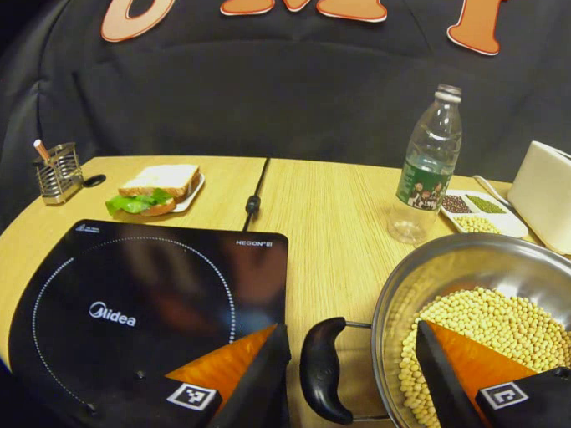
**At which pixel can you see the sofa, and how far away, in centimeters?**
This image doesn't seem to have a sofa in it.

**Depth estimate for pixel column 456, row 344, please.**
9.6cm

**Tell me the distance from the camera to pixel column 367, row 131.**
57.5cm

